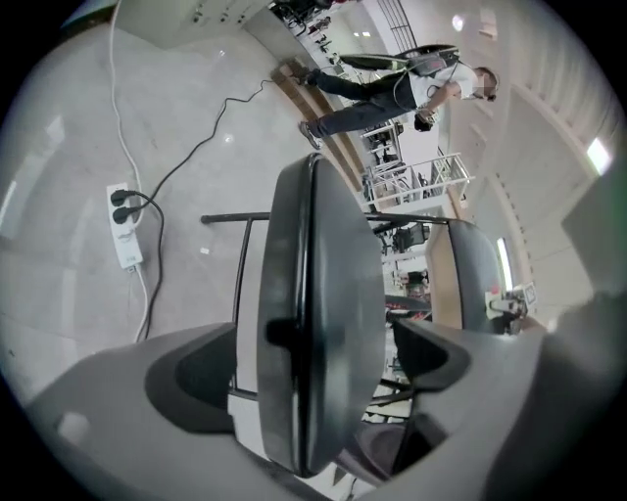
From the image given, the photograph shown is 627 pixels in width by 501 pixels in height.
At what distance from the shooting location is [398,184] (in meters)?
2.464

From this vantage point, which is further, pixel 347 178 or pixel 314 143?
pixel 347 178

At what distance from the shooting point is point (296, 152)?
0.855 metres

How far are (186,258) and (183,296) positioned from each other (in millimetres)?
103

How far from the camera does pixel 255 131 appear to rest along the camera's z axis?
570 mm

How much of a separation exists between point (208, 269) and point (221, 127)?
1.804ft

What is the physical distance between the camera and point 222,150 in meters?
0.434

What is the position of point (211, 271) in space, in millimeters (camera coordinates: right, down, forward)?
(-312, 62, 381)

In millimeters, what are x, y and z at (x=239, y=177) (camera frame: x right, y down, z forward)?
(-295, -280, 495)

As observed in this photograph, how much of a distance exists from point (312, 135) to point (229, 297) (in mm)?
1296

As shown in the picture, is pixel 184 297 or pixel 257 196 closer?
pixel 184 297

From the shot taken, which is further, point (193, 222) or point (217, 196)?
point (217, 196)

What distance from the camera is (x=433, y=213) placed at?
21.43 inches

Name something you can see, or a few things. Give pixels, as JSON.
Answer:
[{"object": "seat", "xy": [313, 255]}]

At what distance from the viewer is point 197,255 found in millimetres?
354

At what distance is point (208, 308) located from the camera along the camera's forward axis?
0.355m

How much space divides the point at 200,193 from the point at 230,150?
9.27 inches

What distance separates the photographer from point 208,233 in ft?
1.271
